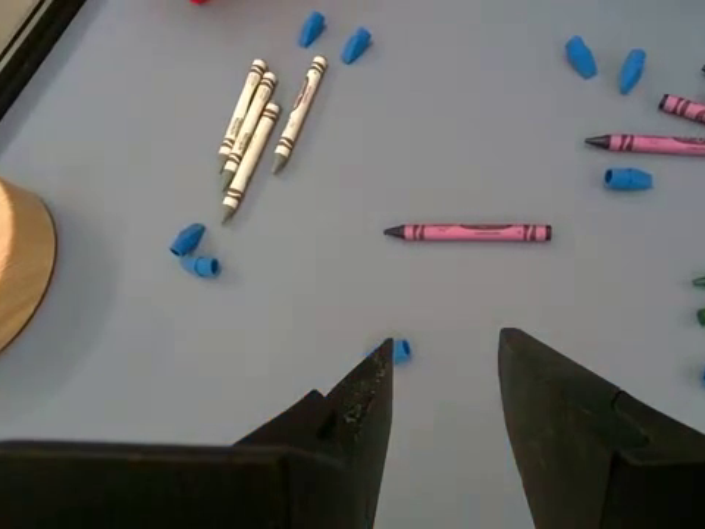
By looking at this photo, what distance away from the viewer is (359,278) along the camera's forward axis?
273mm

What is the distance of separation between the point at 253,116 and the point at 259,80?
3.2cm

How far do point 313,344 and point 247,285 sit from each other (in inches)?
2.25

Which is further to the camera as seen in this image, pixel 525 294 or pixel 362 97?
pixel 362 97

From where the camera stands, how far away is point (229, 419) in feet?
0.875

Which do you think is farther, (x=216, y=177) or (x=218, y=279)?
(x=216, y=177)

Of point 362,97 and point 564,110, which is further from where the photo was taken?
point 362,97

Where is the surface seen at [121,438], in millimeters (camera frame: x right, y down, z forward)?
(-132, 100, 281)

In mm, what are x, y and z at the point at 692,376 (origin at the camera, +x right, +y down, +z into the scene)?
(161, 53, 210)

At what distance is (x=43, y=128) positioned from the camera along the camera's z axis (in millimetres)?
385

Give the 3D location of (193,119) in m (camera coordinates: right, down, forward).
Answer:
(-0.112, -0.103, 0.347)

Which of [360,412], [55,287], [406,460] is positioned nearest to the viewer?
[360,412]

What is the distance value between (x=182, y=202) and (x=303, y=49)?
13.7cm

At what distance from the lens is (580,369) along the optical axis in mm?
82

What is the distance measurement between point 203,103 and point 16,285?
0.554 ft

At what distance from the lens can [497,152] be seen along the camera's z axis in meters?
0.275

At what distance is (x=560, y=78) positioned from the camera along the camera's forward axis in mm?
279

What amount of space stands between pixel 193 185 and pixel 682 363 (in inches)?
11.95

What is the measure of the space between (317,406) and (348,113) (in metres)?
0.271

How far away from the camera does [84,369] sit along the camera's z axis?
0.303 meters

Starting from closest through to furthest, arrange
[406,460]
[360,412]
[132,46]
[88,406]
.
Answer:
[360,412] → [406,460] → [88,406] → [132,46]

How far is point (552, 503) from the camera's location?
73mm

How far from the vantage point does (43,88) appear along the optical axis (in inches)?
15.75
